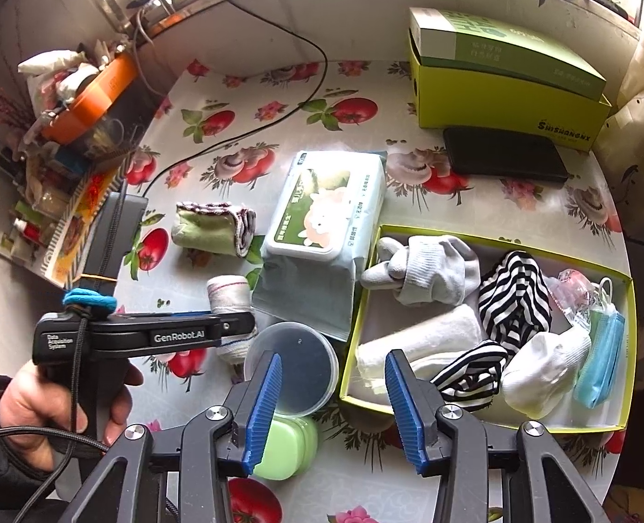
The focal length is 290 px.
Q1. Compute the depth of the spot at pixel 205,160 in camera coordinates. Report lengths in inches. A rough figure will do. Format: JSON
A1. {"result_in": 16}

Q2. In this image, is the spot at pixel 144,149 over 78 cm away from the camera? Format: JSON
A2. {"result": false}

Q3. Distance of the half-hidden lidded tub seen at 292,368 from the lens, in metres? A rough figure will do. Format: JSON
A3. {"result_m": 0.19}

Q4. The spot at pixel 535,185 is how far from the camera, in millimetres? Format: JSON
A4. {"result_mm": 261}

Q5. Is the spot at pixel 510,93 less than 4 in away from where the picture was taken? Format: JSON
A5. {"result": false}

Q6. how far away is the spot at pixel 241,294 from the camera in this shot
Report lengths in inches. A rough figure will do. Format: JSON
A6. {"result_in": 10}

